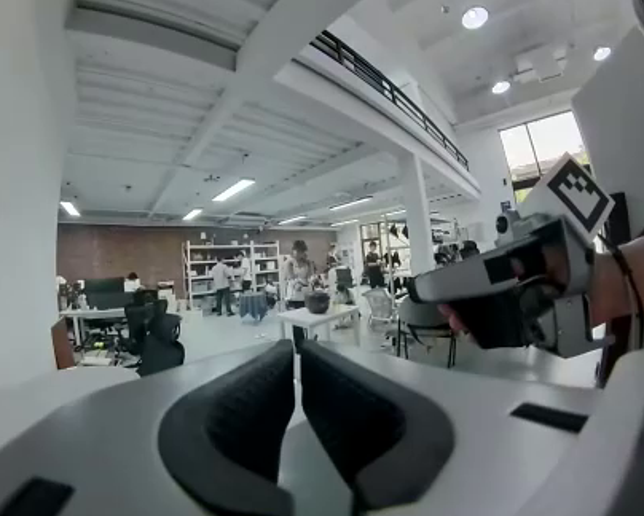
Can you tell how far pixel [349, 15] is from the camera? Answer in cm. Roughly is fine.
271 centimeters
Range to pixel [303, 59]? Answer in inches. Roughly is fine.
58 inches
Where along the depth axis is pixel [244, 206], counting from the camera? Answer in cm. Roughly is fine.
492 centimeters
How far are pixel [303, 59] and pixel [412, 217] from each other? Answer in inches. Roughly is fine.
89 inches
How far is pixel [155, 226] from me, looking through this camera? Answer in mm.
4625 millimeters
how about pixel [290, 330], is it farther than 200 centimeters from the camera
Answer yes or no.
yes
